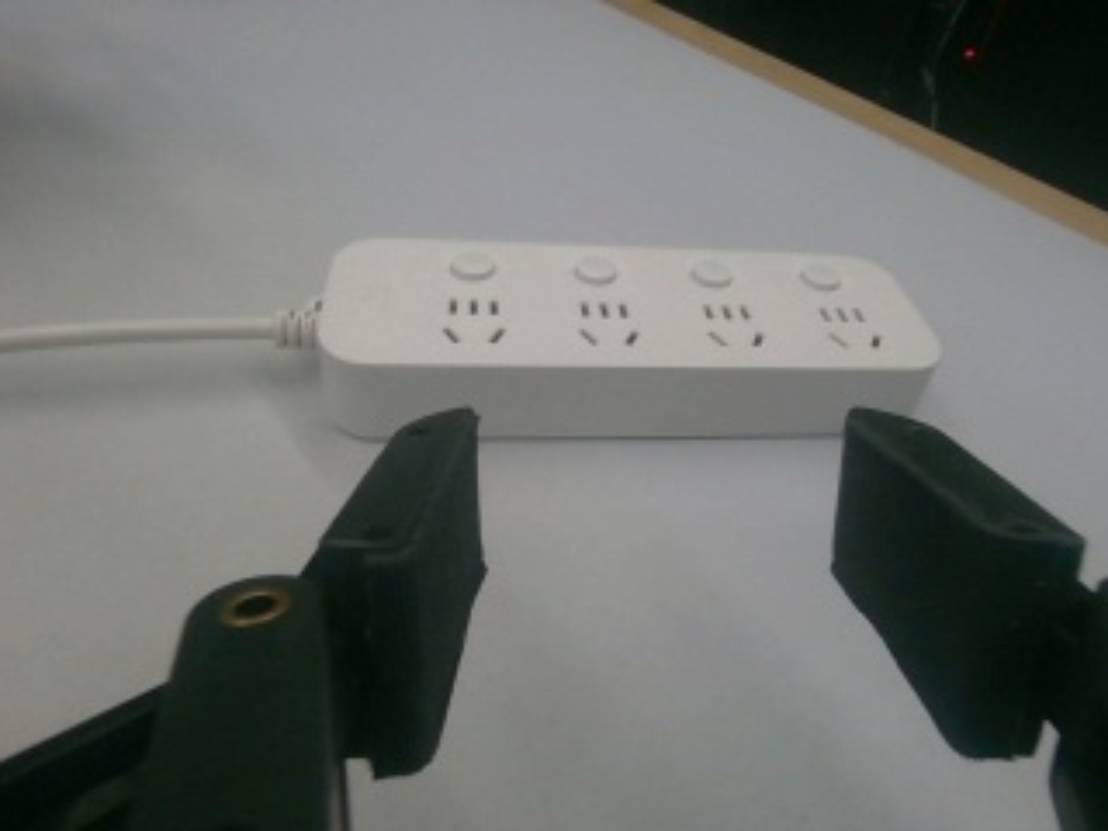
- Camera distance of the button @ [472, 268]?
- 24.6 cm
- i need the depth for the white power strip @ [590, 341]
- 22.7 cm
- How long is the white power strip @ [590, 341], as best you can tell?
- 19.4 cm
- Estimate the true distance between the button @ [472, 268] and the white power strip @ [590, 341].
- 4.9 cm
